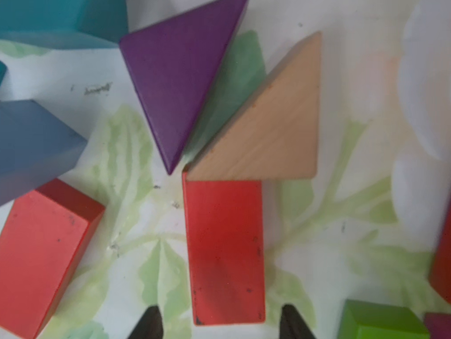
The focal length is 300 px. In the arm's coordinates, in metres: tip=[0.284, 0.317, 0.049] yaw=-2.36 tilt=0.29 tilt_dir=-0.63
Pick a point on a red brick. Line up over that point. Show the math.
Red brick: at (223, 247)
Spot straight below the gripper: (224, 275)
Offset right in the image ≈ -0.001 m
Offset up in the image ≈ 0.011 m
Image right, in the arm's axes = (cos(yaw), sin(yaw)) = (cos(-2.36), sin(-2.36)) = (-0.710, -0.704)
Image up, in the arm's axes = (-sin(yaw), cos(yaw)) = (0.704, -0.710)
Move = offset right * image right + offset up * image up = -0.001 * (-0.710, -0.704) + 0.011 * (0.704, -0.710) = (0.008, -0.007) m
New position = tip + move = (0.284, 0.317) + (0.008, -0.007) = (0.292, 0.310) m
Length of the move = sqrt(0.008^2 + (-0.007)^2) = 0.011 m
Already lined up (within 0.02 m)? 0.011 < 0.02, so yes
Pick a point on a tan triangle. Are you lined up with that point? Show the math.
Tan triangle: at (267, 128)
Spot straight below the gripper: (224, 275)
Offset right in the image ≈ 0.013 m
Offset up in the image ≈ 0.056 m
Image right, in the arm's axes = (cos(yaw), sin(yaw)) = (cos(-2.36), sin(-2.36)) = (-0.710, -0.704)
Image up, in the arm's axes = (-sin(yaw), cos(yaw)) = (0.704, -0.710)
Move = offset right * image right + offset up * image up = 0.013 * (-0.710, -0.704) + 0.056 * (0.704, -0.710) = (0.030, -0.049) m
New position = tip + move = (0.284, 0.317) + (0.030, -0.049) = (0.314, 0.268) m
Length of the move = sqrt(0.030^2 + (-0.049)^2) = 0.057 m
Lined up (within 0.02 m)? 0.057 >= 0.02, so no
